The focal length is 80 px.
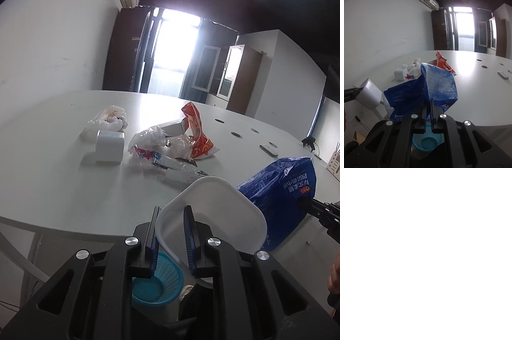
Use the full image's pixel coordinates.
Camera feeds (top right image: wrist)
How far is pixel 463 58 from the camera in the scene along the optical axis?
0.71 metres

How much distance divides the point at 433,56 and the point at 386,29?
0.76 metres

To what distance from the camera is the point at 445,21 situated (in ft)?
5.95

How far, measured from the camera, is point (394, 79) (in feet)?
1.51

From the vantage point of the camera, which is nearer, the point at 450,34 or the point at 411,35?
the point at 411,35

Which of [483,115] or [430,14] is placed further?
[430,14]

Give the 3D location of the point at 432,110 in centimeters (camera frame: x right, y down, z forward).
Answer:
(0.6, 3.2, 9.3)

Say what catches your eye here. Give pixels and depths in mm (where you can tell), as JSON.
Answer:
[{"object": "white remote", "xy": [503, 75]}, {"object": "blue mesh wastebasket", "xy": [427, 142]}, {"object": "blue tissue-pack wrapper", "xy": [438, 84], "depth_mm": 134}]

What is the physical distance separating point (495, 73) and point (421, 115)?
1.906ft

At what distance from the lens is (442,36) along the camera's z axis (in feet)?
6.92

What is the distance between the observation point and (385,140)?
4.5 centimetres

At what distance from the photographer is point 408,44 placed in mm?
1276

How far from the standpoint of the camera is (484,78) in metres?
0.36

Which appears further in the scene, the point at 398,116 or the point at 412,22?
the point at 412,22

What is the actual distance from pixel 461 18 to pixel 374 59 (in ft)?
11.40

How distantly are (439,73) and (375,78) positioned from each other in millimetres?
565

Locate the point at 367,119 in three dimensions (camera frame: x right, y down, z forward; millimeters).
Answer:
(-738, 434, 687)

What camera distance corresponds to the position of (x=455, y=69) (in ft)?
1.62
